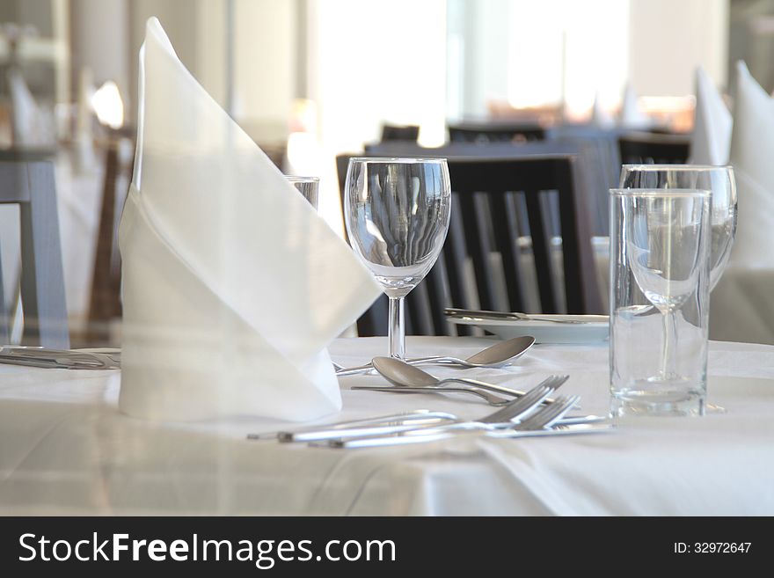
the second wine glass at (x=397, y=224), width
(Unit: millimeters)
About 70 mm
Please determine how far apart the second wine glass at (x=397, y=224) and the fork at (x=416, y=419) are. (Unit: millimeters)
About 197 mm
Between the fork at (x=416, y=419) and the second wine glass at (x=397, y=224), which object is physically bigger?
The fork
Between the second wine glass at (x=397, y=224) and the white serving plate, what's closest to the camera?
The second wine glass
From this photo, how wide is the white folded napkin at (x=222, y=265), in millimeters?
About 137 mm
Depth of the spoon at (x=471, y=362) from the viewer, in millimeters?
About 1229 mm
real length of the white folded napkin at (x=222, y=265), in millimeters?
About 255 mm
